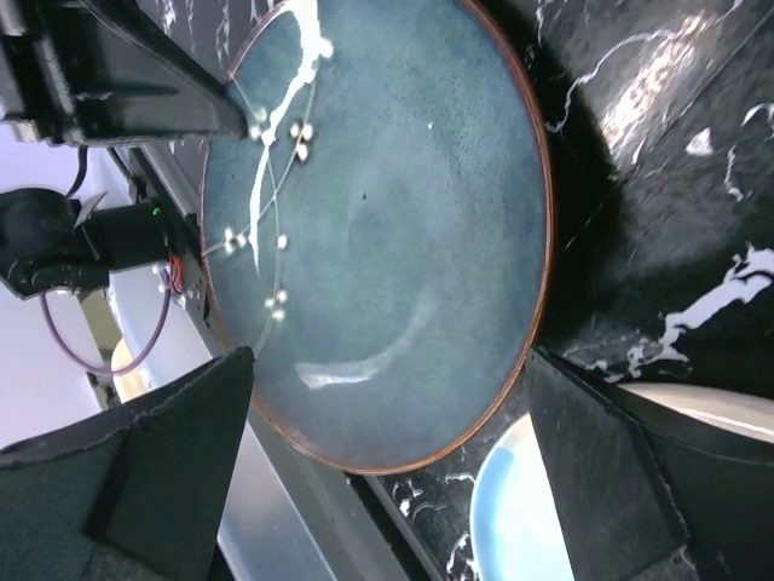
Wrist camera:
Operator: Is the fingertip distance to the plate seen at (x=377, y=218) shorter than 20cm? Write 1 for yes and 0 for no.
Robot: 1
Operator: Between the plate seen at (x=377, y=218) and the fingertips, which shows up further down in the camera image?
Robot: the fingertips
